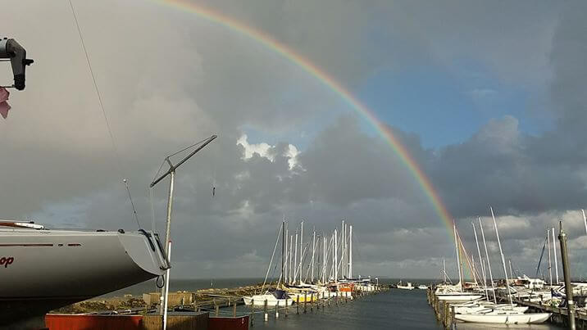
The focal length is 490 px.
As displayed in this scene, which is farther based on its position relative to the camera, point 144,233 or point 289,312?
point 289,312

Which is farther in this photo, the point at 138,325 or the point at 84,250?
the point at 138,325

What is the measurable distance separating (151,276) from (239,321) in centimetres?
952

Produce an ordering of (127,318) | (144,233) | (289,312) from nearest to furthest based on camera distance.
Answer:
(144,233) → (127,318) → (289,312)

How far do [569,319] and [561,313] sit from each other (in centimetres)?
4665

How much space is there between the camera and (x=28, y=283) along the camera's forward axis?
14828 millimetres

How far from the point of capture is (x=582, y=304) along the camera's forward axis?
63781mm

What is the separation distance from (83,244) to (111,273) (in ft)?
4.63

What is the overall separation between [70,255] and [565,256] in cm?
2028

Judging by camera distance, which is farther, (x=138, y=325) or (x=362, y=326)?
(x=362, y=326)

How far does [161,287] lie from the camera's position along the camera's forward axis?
1798 centimetres

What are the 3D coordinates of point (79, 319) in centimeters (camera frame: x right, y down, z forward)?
(-1034, 750, 2361)

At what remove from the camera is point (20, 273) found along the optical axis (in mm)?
14547

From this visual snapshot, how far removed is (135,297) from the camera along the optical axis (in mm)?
79938

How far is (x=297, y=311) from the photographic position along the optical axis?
252 feet

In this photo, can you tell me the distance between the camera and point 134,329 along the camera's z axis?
921 inches

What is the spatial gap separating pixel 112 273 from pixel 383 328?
53.1m

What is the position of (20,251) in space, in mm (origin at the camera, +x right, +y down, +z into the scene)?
(-8082, 2576, 14461)

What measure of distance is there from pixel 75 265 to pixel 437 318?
65729mm

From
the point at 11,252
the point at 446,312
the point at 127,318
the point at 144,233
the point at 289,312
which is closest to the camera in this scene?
the point at 11,252

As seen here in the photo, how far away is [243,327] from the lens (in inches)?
1005

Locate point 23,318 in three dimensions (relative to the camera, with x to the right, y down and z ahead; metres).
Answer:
(-8.68, 4.95, 15.68)

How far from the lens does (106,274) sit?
1583 centimetres
